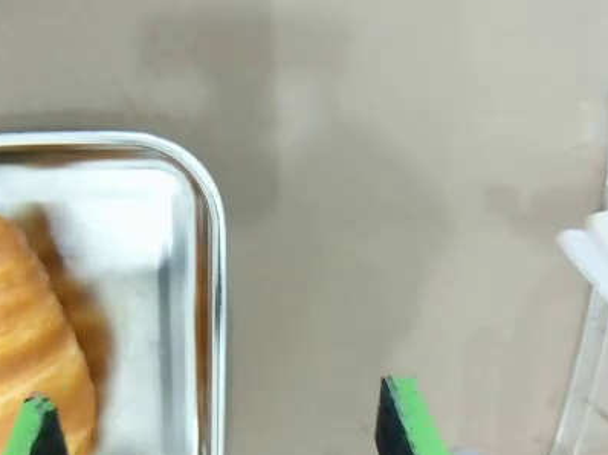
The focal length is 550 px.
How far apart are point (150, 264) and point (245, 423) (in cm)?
8.3

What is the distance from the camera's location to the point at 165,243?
216mm

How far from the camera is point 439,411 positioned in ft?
0.801

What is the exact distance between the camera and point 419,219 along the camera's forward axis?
227mm

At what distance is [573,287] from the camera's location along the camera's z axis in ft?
0.793

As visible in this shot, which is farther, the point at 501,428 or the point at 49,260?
the point at 501,428

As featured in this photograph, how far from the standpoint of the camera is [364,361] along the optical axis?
23.5 cm

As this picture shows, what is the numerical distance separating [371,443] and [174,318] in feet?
0.355

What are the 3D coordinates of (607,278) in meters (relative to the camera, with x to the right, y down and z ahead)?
(0.097, 0.014, 0.159)

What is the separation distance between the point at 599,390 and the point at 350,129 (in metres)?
0.186

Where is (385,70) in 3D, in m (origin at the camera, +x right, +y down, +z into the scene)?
(0.033, -0.063, 0.216)

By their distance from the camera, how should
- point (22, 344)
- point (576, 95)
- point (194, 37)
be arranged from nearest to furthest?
point (22, 344) < point (194, 37) < point (576, 95)

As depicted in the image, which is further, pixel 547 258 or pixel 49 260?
pixel 547 258

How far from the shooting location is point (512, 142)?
22.7 cm

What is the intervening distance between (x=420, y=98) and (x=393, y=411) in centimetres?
13.9

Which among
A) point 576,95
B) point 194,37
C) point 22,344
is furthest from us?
point 576,95

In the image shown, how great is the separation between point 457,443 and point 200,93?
19.8 cm

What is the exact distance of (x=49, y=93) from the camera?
0.201 meters

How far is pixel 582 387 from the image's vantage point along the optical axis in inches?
9.92

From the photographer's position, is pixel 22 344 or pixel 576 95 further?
pixel 576 95

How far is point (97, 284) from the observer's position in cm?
21.4

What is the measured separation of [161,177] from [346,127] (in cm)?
7.5

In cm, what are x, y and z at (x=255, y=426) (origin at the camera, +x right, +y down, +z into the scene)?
(-2.0, 8.8, 23.5)
